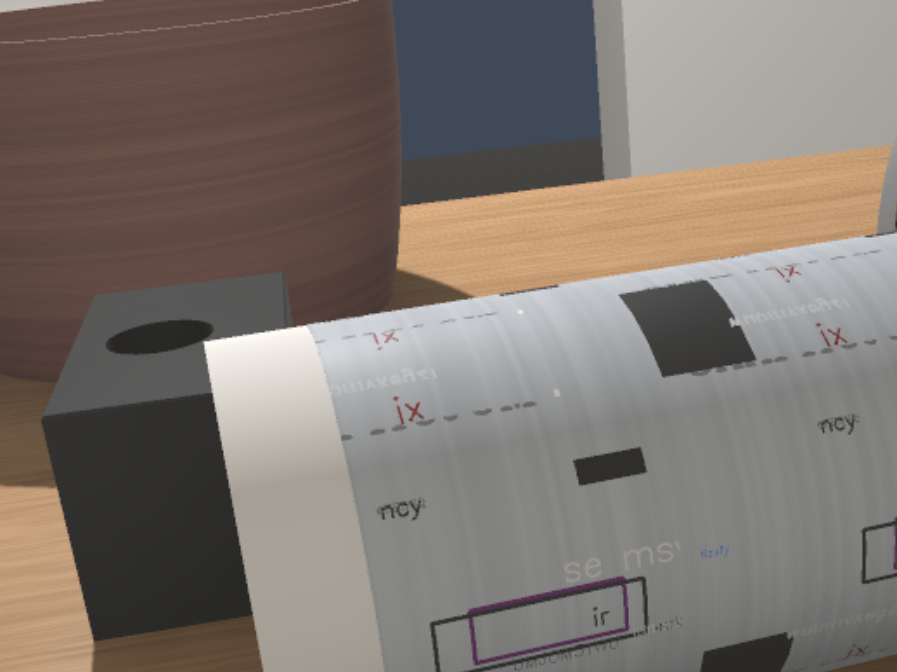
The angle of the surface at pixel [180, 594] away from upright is 0 deg.
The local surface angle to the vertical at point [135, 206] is 6 deg.
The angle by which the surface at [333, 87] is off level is 88 deg.
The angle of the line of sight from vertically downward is 72 deg.
